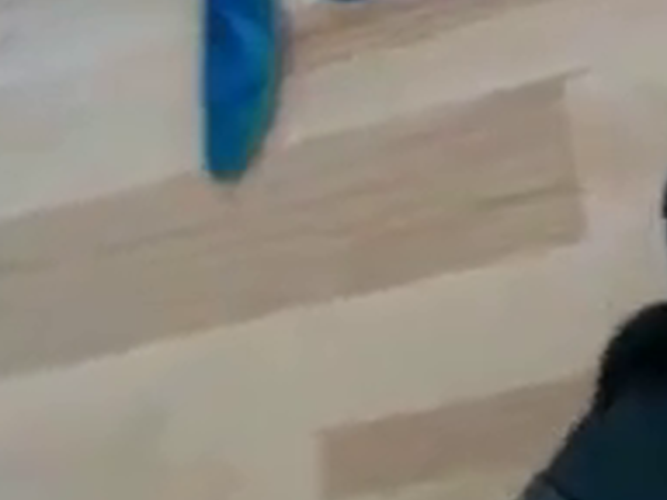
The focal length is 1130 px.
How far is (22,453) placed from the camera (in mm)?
263

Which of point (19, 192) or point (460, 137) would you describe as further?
point (19, 192)

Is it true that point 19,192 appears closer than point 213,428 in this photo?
No

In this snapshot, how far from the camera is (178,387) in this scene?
25.4 cm

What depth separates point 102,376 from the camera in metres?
0.264

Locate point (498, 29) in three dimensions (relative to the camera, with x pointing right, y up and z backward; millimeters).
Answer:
(38, 52, -263)

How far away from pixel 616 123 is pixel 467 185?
0.116 ft

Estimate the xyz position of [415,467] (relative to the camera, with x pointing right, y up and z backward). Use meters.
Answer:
(0.016, -0.041, -0.220)

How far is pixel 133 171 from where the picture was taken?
29.1 cm

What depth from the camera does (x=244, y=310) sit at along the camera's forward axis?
256 millimetres

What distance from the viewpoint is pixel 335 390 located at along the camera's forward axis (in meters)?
0.236

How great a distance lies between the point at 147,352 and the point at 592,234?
100 mm

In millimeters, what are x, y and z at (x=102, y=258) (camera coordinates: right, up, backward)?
(-50, -1, -281)

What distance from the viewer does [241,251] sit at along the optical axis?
0.264 meters

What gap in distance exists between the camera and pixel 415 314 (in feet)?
0.775

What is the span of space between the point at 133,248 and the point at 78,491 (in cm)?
5.6

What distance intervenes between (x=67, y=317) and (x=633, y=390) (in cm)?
20.7

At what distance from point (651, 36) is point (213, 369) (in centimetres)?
11.9

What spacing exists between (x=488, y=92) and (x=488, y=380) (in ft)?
0.232

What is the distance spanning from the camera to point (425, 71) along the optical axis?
267mm
